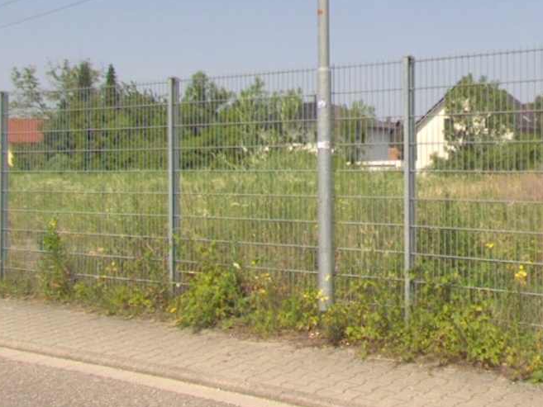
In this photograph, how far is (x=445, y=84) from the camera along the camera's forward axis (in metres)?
5.75

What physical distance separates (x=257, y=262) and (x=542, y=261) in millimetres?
2757

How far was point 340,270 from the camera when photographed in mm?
8676

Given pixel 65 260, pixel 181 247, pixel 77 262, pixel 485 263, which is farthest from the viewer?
pixel 77 262

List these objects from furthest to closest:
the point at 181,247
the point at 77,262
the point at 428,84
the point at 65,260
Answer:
the point at 77,262 > the point at 65,260 > the point at 181,247 > the point at 428,84

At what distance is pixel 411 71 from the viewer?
5.96 meters

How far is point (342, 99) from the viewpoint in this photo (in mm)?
6284

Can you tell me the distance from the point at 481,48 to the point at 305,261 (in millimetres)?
3118

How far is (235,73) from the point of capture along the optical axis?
23.2ft

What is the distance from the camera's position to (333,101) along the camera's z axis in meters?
6.35

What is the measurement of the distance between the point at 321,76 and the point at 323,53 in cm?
18

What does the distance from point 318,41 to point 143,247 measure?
3.35 metres

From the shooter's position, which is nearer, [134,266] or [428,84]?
[428,84]

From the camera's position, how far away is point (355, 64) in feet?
20.6

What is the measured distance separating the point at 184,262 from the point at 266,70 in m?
1.95

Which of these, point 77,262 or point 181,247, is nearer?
point 181,247

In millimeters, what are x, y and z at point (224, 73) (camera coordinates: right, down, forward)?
(-392, -1104, 7222)

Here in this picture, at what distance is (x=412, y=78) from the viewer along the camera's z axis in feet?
19.6

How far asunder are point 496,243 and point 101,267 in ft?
13.8

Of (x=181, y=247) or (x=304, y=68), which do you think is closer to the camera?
(x=304, y=68)

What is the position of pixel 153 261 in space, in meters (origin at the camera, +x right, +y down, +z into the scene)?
(-1.02, 0.49, 7.58)

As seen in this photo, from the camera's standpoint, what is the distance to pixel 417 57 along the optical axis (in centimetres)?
597

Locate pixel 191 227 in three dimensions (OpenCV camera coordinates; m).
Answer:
(-0.75, 0.22, 8.25)
